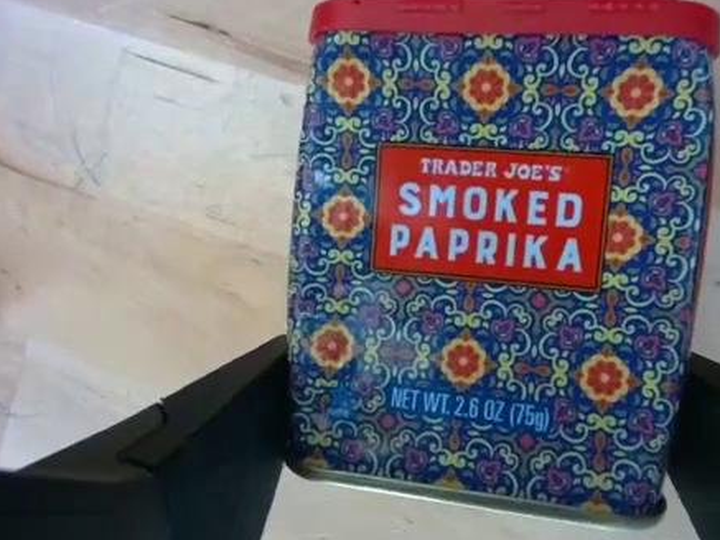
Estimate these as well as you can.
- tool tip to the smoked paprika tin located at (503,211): 0.04 metres
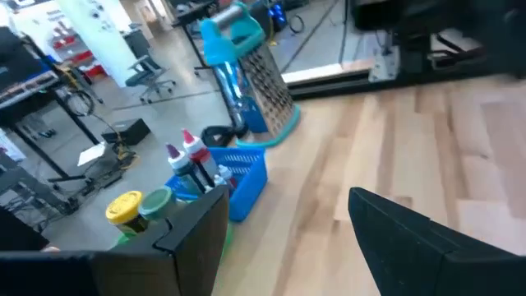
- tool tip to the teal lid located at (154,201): 0.25 metres
